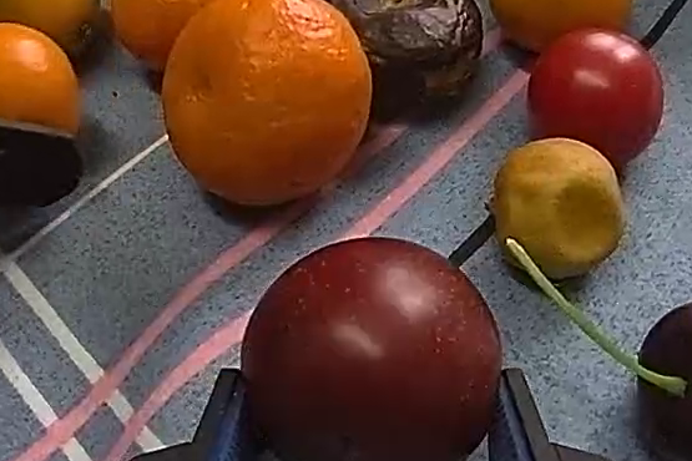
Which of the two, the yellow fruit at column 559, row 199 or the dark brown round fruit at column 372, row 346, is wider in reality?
dark brown round fruit

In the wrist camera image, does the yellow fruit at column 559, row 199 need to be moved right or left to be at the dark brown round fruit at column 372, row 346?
left

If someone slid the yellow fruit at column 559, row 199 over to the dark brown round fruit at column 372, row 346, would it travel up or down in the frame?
down

